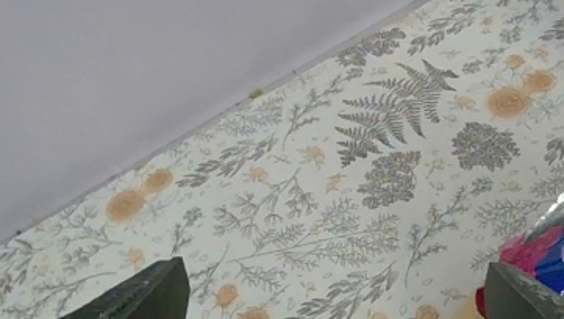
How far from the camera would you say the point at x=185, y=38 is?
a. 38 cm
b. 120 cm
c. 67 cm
c
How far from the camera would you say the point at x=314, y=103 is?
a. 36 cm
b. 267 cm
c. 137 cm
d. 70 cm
d
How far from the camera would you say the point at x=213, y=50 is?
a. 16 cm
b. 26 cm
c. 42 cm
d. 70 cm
d
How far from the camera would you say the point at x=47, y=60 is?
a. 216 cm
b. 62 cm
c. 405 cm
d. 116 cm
b
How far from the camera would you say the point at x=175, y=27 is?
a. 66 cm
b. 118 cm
a
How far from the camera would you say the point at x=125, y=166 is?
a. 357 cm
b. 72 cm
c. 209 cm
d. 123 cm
b
